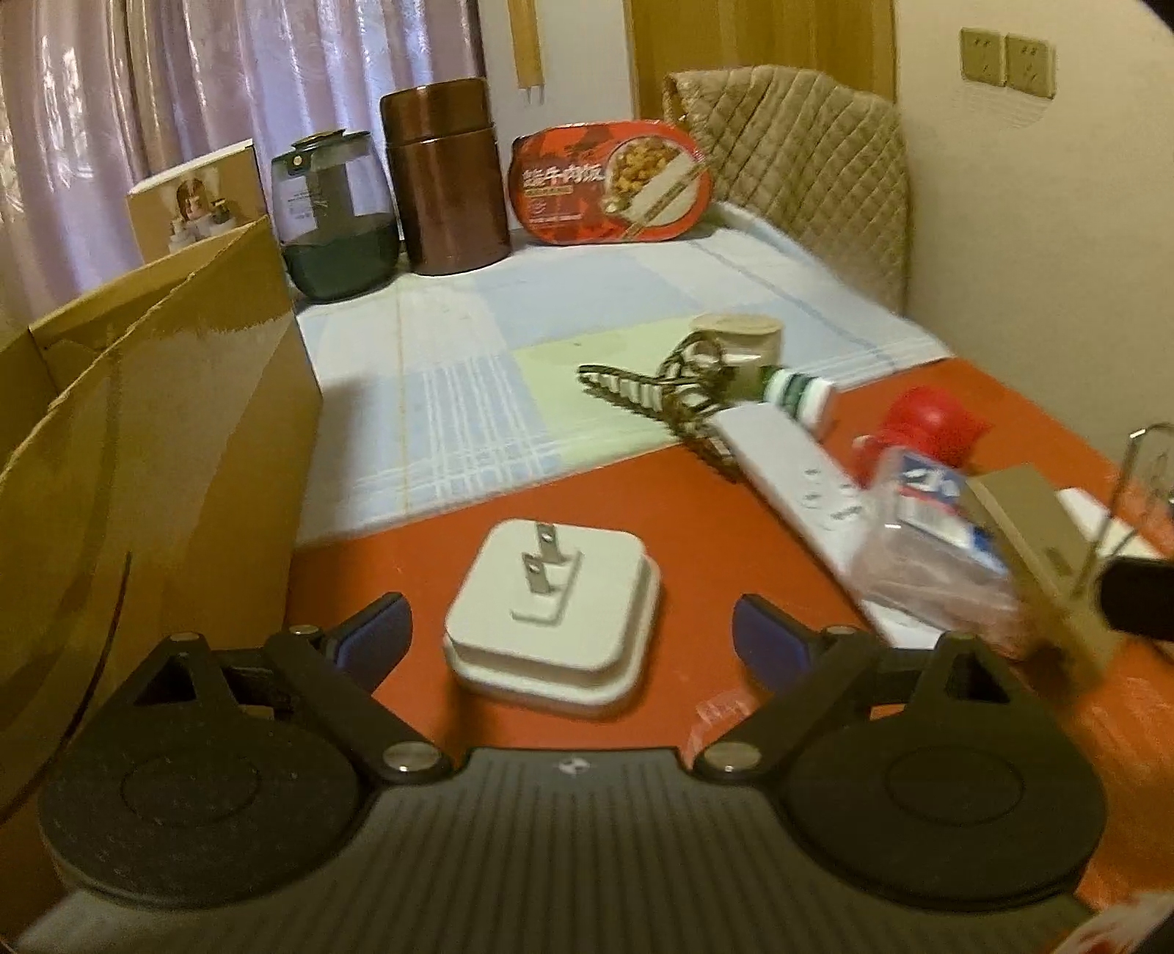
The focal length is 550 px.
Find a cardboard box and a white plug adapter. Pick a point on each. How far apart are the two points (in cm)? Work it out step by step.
Cardboard box: at (161, 405), depth ≈ 13.0 cm
White plug adapter: at (548, 624), depth ≈ 15.7 cm
Gap across the image ≈ 13.4 cm
Depth gap = 15.7 - 13.0 = 2.7 cm
Total distance = √(gap across the image² + depth gap²) = √(13.4² + 2.7²) = 13.7 cm
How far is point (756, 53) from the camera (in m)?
0.554
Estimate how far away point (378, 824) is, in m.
0.047
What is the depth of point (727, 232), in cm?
53.0
